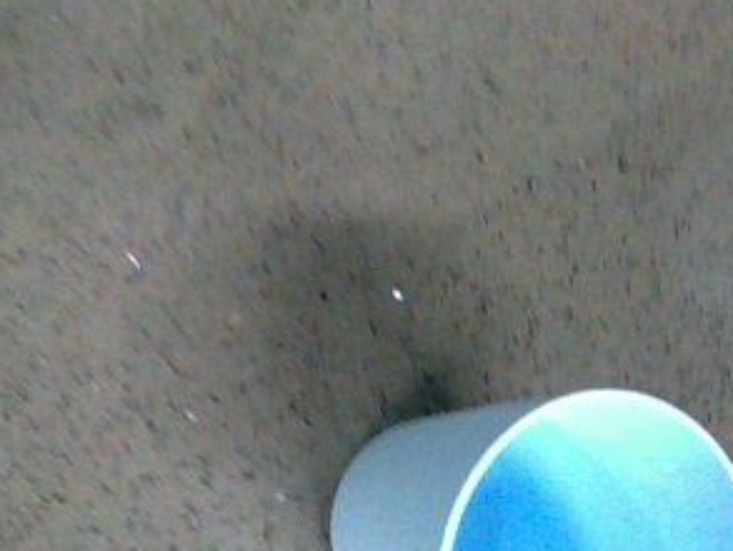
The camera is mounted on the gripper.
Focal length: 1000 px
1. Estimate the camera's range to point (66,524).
0.234 m.
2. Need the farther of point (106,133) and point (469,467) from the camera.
Point (106,133).
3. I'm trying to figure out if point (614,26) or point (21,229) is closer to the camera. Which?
Point (21,229).
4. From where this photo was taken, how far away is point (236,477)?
0.253 m.
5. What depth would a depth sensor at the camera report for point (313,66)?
0.286 m.
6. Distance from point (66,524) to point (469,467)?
0.107 m.
